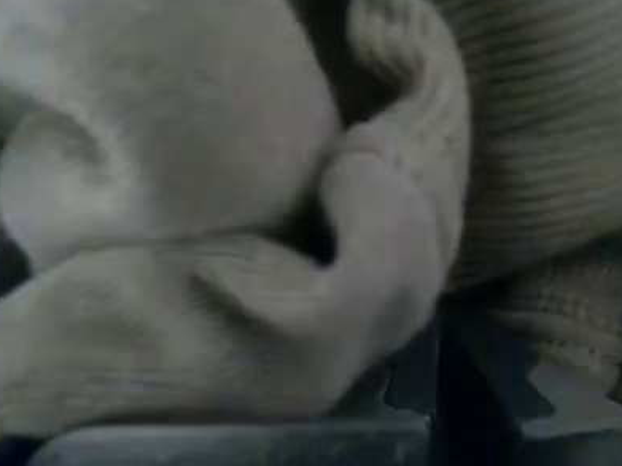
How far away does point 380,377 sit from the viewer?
6.7 centimetres

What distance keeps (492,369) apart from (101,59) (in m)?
0.065

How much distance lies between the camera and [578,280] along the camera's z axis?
0.337 feet

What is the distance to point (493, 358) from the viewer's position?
72 millimetres

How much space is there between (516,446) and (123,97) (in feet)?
0.212

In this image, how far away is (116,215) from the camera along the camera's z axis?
2.90 inches

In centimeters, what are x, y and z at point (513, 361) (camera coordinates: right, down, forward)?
(2.9, 1.8, 7.0)

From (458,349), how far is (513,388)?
17mm

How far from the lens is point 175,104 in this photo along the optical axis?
0.229ft

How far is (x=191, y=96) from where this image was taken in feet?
0.229

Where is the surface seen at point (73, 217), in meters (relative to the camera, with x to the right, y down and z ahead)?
(-0.032, -0.002, 0.076)

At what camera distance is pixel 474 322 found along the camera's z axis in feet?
0.282

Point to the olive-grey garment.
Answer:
[352,252]

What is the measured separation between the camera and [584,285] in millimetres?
103

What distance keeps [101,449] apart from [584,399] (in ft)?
0.172
